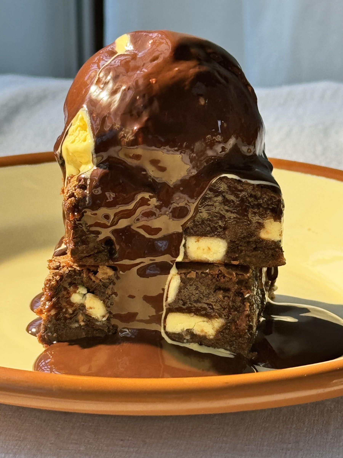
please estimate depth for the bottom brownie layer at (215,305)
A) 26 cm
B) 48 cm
A
